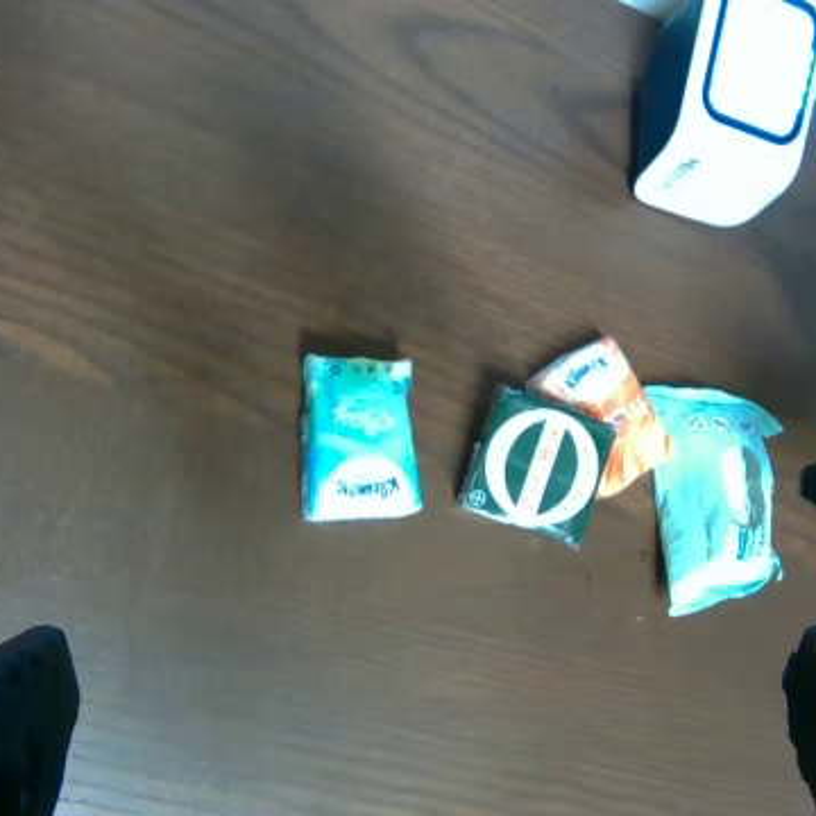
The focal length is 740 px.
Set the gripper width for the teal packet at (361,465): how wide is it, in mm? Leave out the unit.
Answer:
49
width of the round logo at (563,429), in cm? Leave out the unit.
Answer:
5.5
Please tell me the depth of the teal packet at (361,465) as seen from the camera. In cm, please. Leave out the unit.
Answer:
33.0
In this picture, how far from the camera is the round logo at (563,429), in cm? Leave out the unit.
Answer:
36.0
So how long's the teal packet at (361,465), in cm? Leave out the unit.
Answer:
7.2
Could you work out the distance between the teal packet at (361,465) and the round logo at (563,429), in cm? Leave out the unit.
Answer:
10.1
